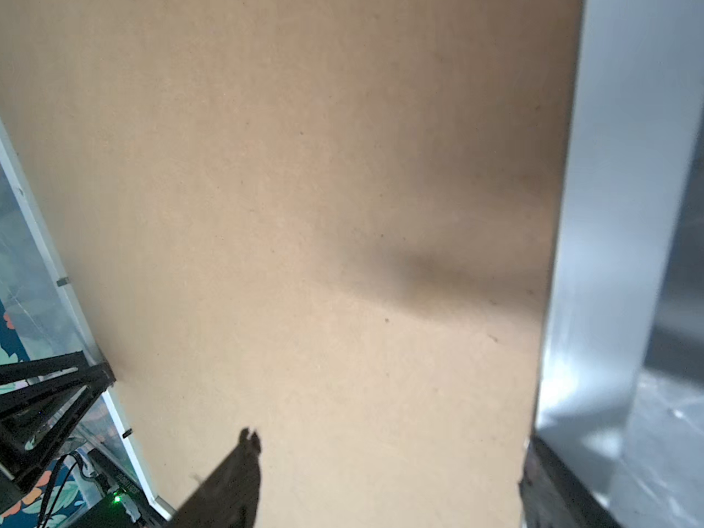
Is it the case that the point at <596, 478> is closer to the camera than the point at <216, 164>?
yes

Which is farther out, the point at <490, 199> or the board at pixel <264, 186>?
the board at pixel <264, 186>

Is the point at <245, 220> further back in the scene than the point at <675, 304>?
yes

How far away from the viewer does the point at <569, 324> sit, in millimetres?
75 millimetres

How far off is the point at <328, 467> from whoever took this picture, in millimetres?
170 millimetres

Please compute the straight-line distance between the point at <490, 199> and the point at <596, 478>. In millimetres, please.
67 millimetres

